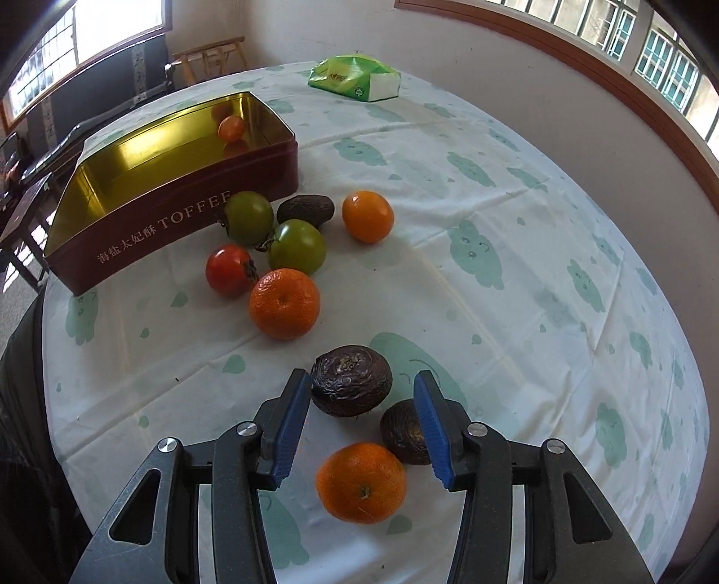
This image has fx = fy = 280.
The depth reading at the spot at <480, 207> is 242 millimetres.
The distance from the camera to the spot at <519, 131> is 545 millimetres.
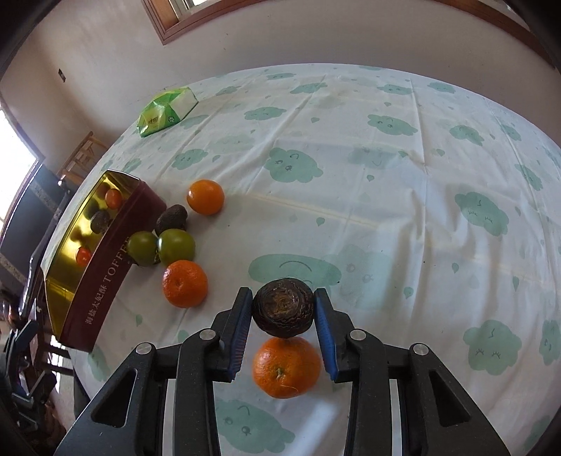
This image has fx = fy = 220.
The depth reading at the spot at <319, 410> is 106 millimetres.
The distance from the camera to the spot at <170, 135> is 348 millimetres.
